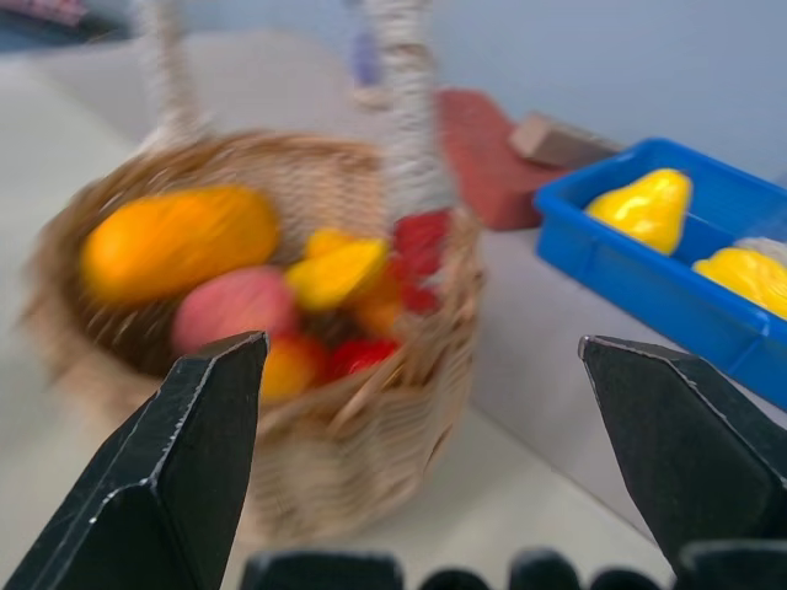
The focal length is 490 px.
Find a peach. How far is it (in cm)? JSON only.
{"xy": [247, 300], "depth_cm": 23.3}
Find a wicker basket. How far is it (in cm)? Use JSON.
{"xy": [342, 454], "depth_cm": 15.5}
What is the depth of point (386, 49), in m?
0.116
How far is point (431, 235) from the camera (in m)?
0.128
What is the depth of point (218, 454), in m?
0.073
